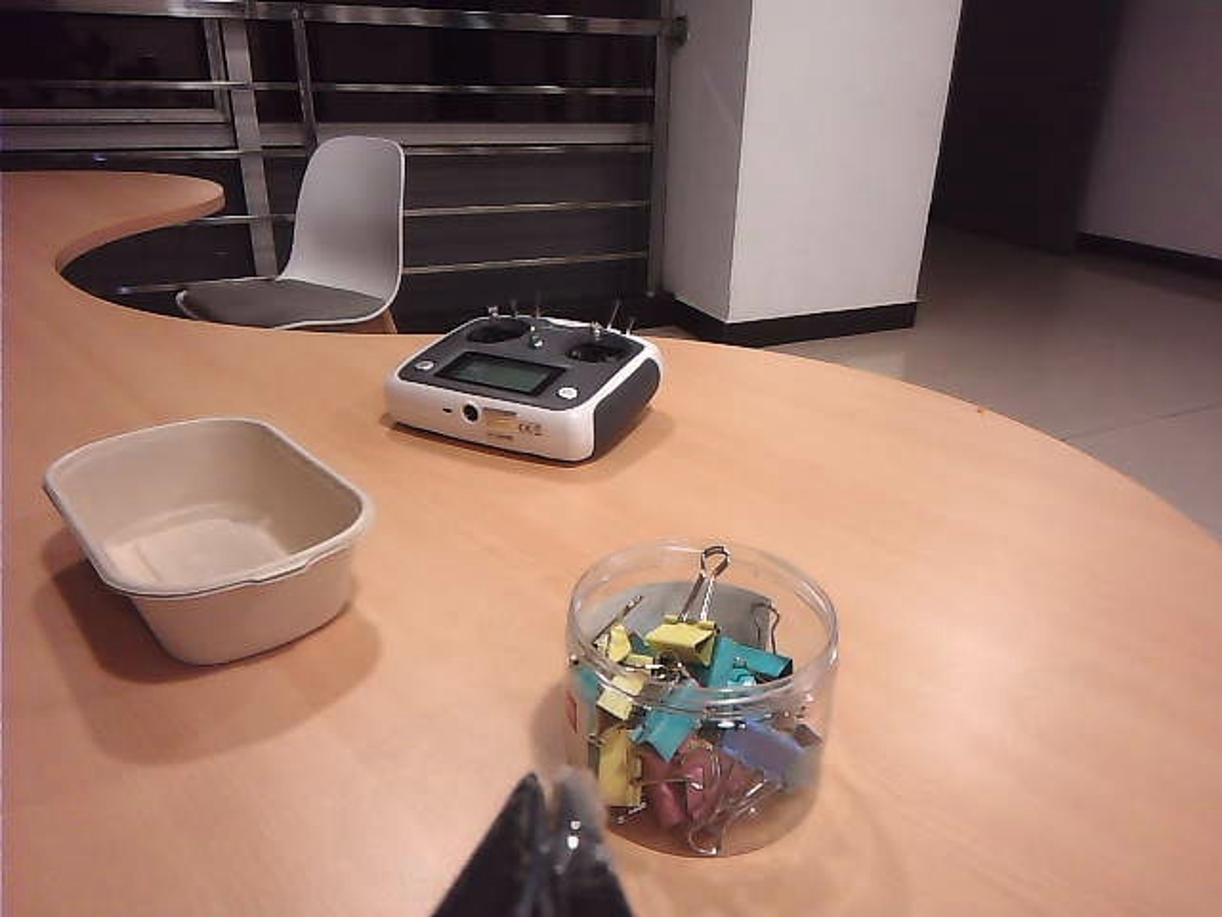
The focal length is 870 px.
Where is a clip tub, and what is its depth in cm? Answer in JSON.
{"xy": [703, 696], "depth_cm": 27.7}
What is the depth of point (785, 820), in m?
0.30
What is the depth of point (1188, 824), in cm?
31.2
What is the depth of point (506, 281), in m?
3.52
